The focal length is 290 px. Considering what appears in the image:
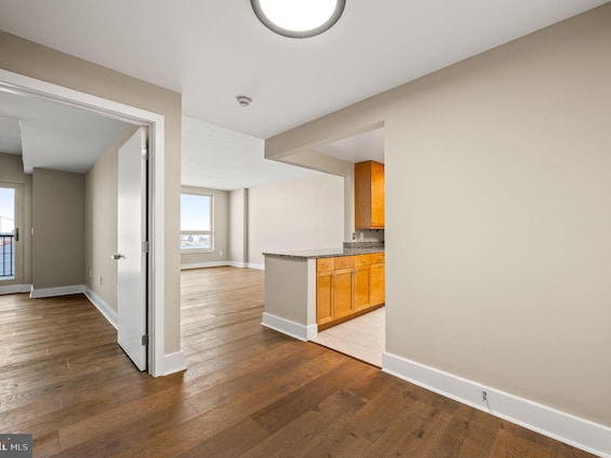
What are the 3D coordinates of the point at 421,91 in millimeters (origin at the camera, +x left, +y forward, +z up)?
(-871, 2175, 1035)

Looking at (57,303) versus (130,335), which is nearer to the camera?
(130,335)

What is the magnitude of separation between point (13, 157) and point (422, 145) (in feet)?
23.3

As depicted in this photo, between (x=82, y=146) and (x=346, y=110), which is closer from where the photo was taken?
(x=346, y=110)

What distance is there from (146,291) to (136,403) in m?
0.80

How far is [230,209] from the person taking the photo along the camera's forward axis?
9680 mm

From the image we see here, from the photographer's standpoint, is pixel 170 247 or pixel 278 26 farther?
pixel 170 247

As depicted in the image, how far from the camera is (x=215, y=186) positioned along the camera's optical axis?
28.5ft

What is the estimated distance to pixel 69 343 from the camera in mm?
2903

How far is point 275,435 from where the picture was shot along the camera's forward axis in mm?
1602

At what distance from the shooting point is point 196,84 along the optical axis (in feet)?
7.44

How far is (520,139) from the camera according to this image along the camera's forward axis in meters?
1.75

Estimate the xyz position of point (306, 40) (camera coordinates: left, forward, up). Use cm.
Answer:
(0, 175, 115)

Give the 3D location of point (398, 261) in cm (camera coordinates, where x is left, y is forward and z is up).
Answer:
(-74, 230, -26)

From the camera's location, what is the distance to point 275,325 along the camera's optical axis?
338 cm

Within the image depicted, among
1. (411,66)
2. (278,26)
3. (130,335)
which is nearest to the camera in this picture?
(278,26)

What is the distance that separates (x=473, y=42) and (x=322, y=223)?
5.48m

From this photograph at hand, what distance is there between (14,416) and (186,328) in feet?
5.47

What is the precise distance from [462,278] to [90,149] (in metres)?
4.83

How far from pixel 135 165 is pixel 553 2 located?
2941 millimetres

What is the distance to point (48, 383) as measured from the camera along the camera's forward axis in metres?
2.13

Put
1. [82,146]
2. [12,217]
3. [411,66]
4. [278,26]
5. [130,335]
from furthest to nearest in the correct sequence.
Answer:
[12,217]
[82,146]
[130,335]
[411,66]
[278,26]

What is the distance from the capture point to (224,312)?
13.3ft
